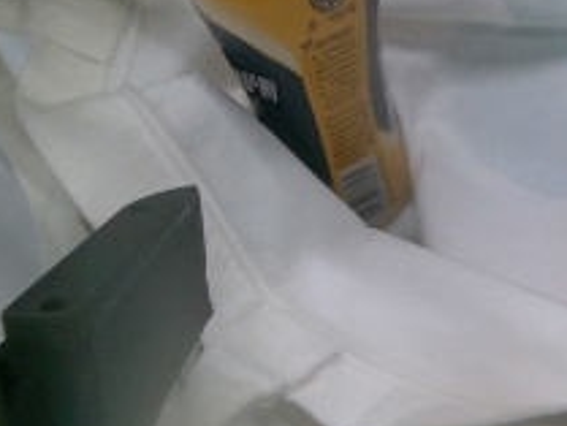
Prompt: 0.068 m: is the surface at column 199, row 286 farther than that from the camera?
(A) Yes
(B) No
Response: (A) Yes

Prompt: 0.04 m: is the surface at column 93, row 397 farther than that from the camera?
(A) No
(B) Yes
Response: (B) Yes

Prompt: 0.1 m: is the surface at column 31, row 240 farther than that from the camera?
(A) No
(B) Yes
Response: (B) Yes

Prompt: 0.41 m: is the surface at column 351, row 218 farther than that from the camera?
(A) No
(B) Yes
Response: (A) No

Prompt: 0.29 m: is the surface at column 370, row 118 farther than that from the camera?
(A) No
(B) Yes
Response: (A) No

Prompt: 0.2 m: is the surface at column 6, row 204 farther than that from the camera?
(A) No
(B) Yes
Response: (B) Yes

